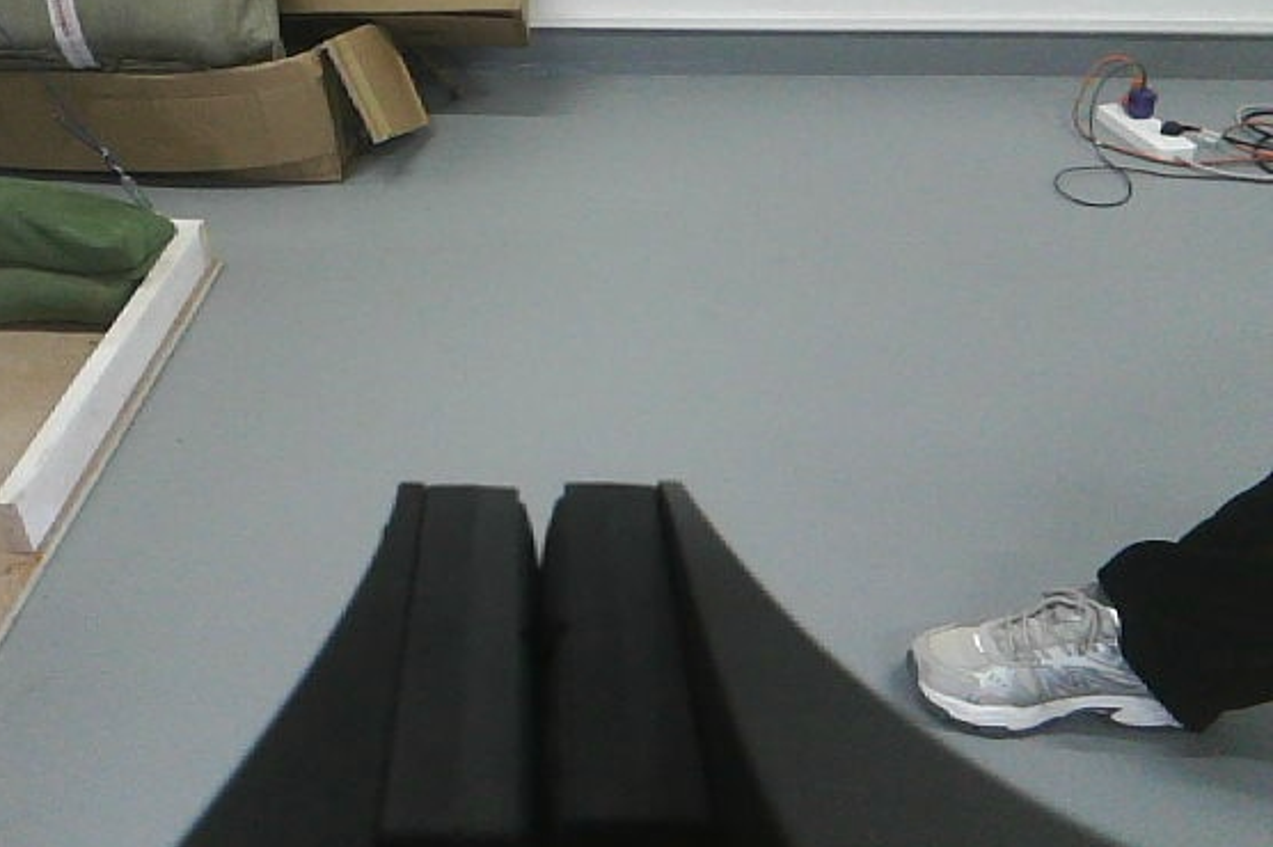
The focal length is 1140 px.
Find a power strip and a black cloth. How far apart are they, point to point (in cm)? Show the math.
Power strip: at (1143, 136), depth ≈ 219.1 cm
Black cloth: at (1194, 598), depth ≈ 103.6 cm
Offset across the image ≈ 78.7 cm
Depth offset = 219.1 − 103.6 = 115.5 cm
Distance = √(offset across the image² + depth offset²) = √(78.7² + 115.5²) = 139.8 cm
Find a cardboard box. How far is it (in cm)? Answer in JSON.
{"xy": [294, 117], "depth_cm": 204.9}
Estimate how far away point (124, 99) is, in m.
2.02
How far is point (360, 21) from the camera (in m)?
2.22
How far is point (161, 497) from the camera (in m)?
1.43
